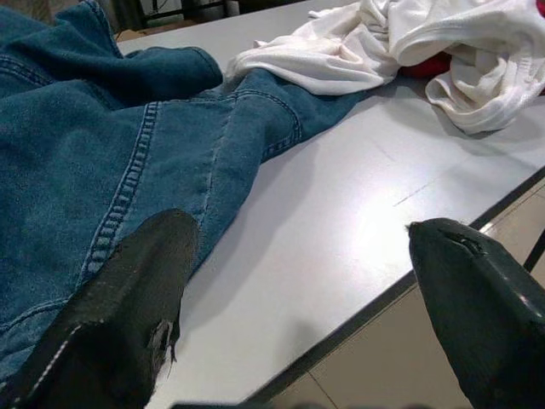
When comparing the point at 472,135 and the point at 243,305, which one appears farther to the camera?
the point at 472,135

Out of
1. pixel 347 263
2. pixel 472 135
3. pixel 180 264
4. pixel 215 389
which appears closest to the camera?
pixel 180 264

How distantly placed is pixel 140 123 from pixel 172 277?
0.206 metres

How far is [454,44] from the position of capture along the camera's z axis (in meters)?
0.337

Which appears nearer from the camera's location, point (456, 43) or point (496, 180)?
point (496, 180)

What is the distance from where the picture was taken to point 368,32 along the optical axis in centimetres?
38.1

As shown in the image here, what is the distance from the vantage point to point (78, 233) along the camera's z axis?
0.619 ft

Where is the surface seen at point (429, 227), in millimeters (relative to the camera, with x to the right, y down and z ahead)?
(40, 6, 90)

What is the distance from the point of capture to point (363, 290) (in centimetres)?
18.4

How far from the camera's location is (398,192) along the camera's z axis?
0.806 ft

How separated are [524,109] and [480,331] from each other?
0.341 metres

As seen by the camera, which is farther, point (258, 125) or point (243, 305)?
point (258, 125)

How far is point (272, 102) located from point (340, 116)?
0.093 metres

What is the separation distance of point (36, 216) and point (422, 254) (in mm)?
206

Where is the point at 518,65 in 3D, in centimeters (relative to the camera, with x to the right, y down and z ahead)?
(20.4, -11.9, 29.2)

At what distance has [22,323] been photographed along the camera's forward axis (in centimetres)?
15.3

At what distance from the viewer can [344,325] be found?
0.171 meters

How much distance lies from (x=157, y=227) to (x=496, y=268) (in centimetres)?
7.3

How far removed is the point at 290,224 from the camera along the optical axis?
227 millimetres

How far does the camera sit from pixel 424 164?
0.271m

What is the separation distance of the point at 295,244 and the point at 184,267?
127 millimetres

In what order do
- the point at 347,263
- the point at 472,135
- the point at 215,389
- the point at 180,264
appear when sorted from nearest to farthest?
the point at 180,264 < the point at 215,389 < the point at 347,263 < the point at 472,135

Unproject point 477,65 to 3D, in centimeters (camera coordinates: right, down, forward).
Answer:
(18.7, -13.1, 32.2)
